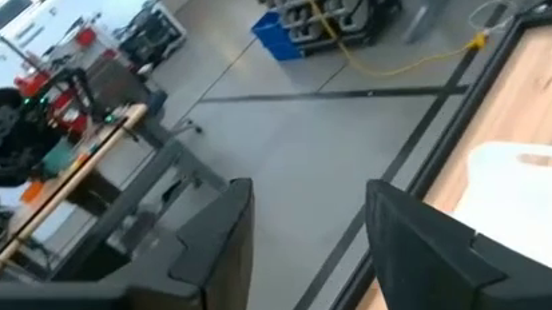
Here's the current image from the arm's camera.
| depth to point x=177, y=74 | 18 ft |
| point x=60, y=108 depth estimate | 10 ft |
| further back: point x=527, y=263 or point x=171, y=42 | Point x=171, y=42 |
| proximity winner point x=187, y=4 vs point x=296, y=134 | Point x=296, y=134 |
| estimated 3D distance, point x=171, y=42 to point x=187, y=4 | 2 ft |
